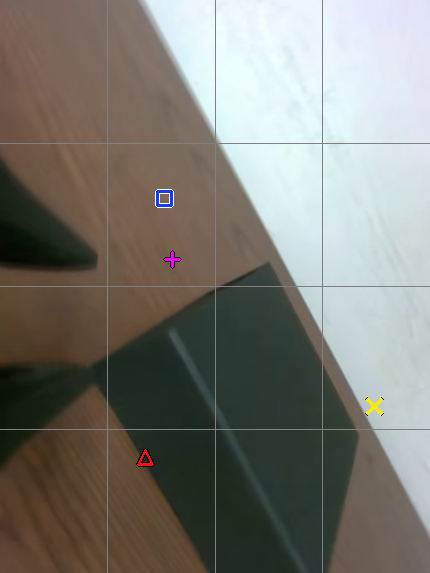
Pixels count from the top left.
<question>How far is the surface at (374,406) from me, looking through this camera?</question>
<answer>about 68.6cm</answer>
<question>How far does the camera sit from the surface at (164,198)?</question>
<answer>about 43.2cm</answer>
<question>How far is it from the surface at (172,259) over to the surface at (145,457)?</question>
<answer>about 19.9cm</answer>
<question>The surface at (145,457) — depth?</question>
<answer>about 26.8cm</answer>
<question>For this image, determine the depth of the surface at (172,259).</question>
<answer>about 40.0cm</answer>
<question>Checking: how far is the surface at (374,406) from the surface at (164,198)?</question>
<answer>about 53.0cm</answer>
